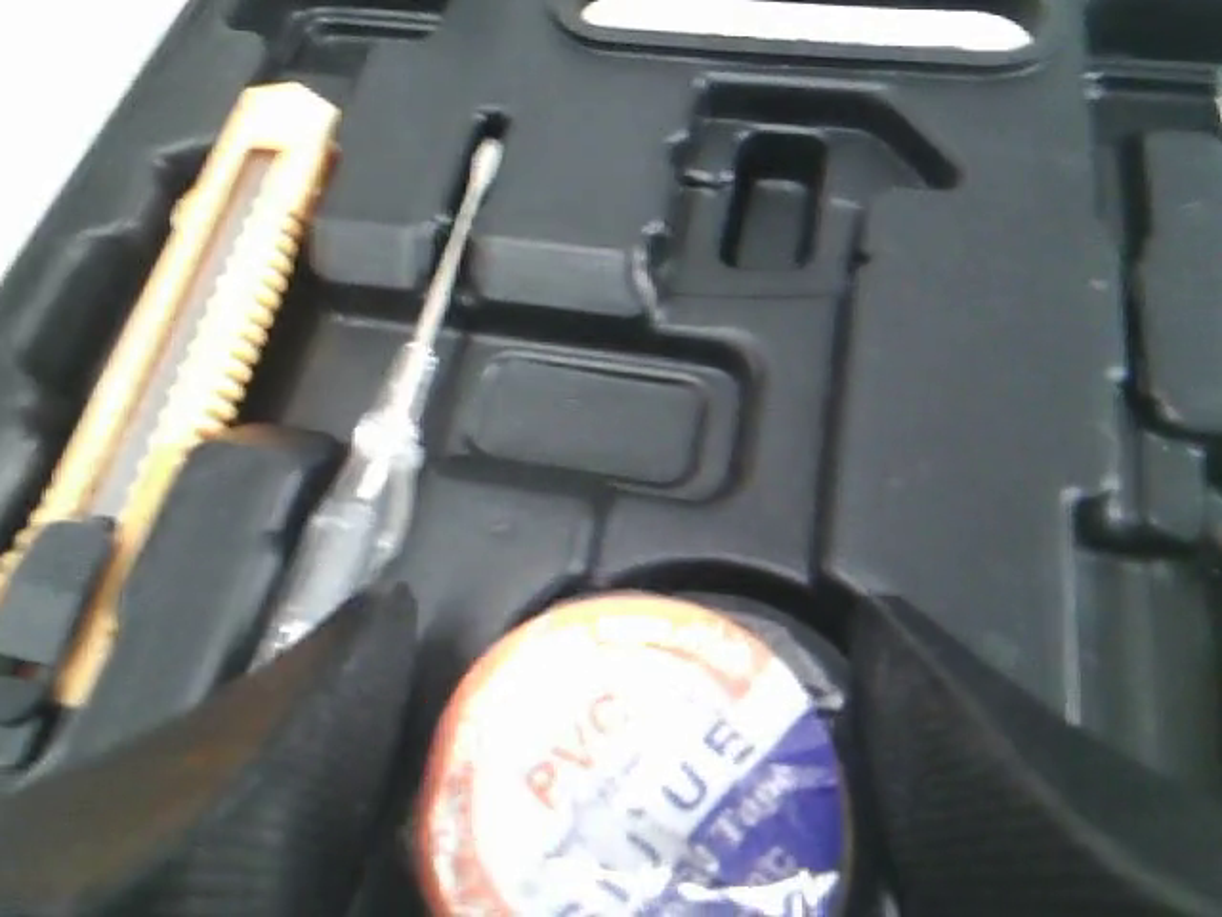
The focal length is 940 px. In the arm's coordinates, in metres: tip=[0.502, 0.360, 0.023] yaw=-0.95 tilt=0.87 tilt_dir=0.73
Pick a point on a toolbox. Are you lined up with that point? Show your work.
Toolbox: at (833, 335)
Where the gripper would land if it went straight down: (622, 685)
Offset right in the image ≈ 0.036 m
Offset up in the image ≈ 0.065 m
Image right, in the arm's axes = (cos(yaw), sin(yaw)) = (cos(-0.95), sin(-0.95)) = (0.582, -0.813)
Image up, in the arm's axes = (-sin(yaw), cos(yaw)) = (0.813, 0.582)
Move = offset right × image right + offset up × image up = 0.036 × (0.582, -0.813) + 0.065 × (0.813, 0.582) = (0.074, 0.009) m
Goal = tip + move = (0.502, 0.360) + (0.074, 0.009) = (0.576, 0.369) m
Distance to move = √(0.074² + 0.009²) = 0.075 m
Lined up (within 0.02 m)? 0.075 ≥ 0.02, so no
